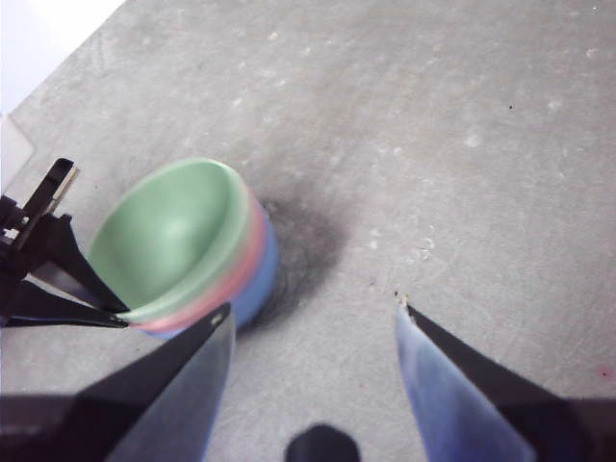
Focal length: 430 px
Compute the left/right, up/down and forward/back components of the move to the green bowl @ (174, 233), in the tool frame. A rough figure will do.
5 in left / 3 in down / 10 in forward

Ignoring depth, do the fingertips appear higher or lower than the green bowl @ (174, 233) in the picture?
lower

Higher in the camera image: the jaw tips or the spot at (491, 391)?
the jaw tips

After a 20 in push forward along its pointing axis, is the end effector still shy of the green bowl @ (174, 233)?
nope

